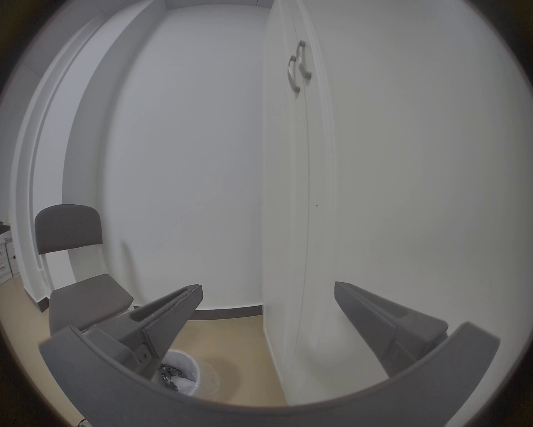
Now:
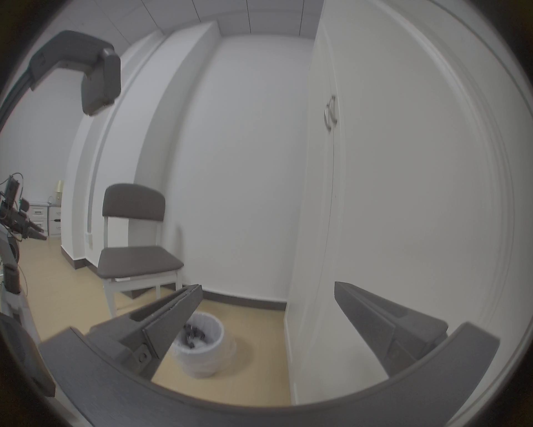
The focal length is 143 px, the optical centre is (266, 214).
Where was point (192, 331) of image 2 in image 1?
[167, 371]
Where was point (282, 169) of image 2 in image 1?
[235, 155]
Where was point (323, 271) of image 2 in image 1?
[305, 311]
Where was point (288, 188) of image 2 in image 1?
[245, 177]
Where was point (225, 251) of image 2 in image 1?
[182, 264]
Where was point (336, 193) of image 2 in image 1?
[319, 199]
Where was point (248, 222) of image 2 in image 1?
[202, 226]
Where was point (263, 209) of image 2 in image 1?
[217, 207]
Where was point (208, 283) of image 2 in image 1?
hidden
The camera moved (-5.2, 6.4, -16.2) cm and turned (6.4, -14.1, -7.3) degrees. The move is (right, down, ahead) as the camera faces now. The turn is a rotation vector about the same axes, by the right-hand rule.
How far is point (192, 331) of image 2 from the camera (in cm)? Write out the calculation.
Same point in image 1: (167, 371)
Lens distortion: too large to triangulate
Estimated depth ≈ 47.5 cm
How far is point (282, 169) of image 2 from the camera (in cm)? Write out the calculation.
Same point in image 1: (235, 155)
Lens distortion: small
Corrected for the turn = (235, 155) rotated by (-6.4, 14.1, 7.3) degrees = (277, 173)
Shift in x = 277 − 282 = -5 px, too small to triangulate
Estimated depth ≈ 96.3 cm
